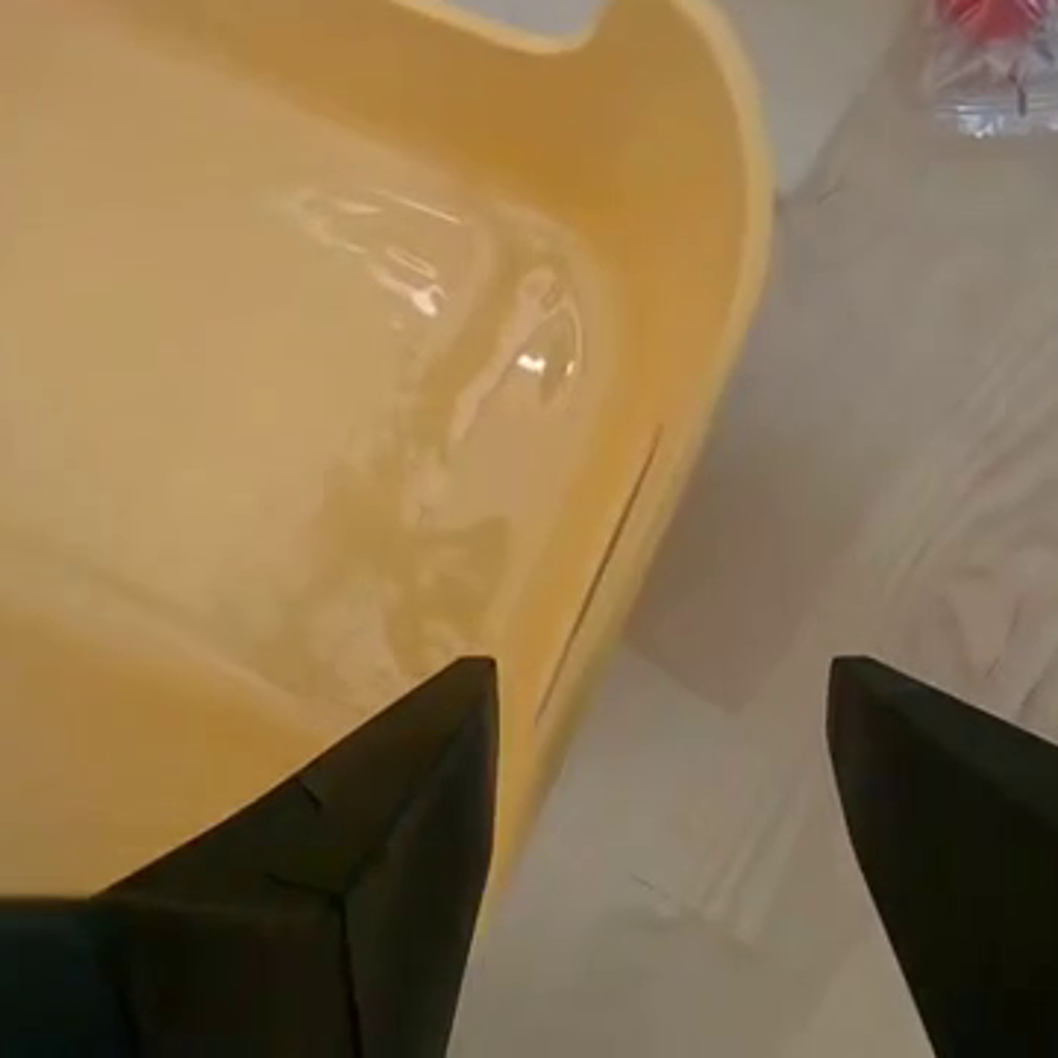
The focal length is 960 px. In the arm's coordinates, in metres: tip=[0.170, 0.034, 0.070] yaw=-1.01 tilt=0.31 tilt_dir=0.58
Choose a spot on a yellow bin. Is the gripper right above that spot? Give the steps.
Yellow bin: at (201, 310)
Where the gripper would land: (645, 619)
Gap right in the image ≈ -0.088 m
Gap up in the image ≈ 0.061 m
Image right, in the arm's axes = (cos(yaw), sin(yaw)) = (cos(-1.01), sin(-1.01)) = (0.532, -0.847)
Image up, in the arm's axes = (-sin(yaw), cos(yaw)) = (0.847, 0.532)
Move = gap right × image right + gap up × image up = -0.088 × (0.532, -0.847) + 0.061 × (0.847, 0.532) = (0.005, 0.107) m
New position = tip + move = (0.170, 0.034) + (0.005, 0.107) = (0.175, 0.141) m
Distance to move = √(0.005² + 0.107²) = 0.107 m
Lined up (within 0.02 m)? 0.107 ≥ 0.02, so no
